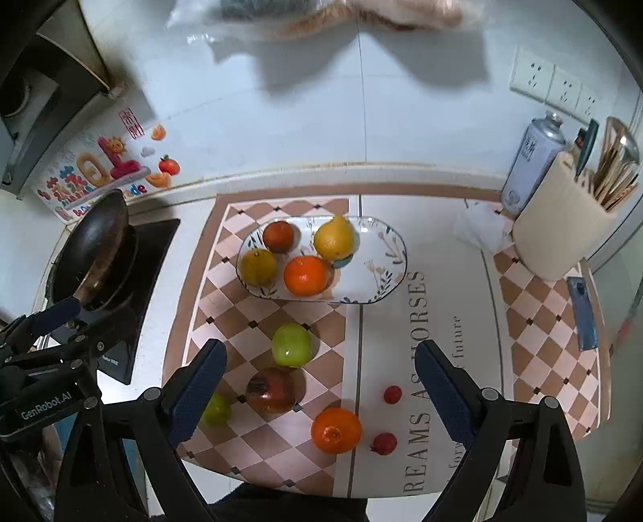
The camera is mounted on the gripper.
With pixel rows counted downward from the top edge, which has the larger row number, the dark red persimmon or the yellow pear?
The dark red persimmon

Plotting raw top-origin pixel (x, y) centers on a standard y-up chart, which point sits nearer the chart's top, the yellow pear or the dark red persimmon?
The dark red persimmon

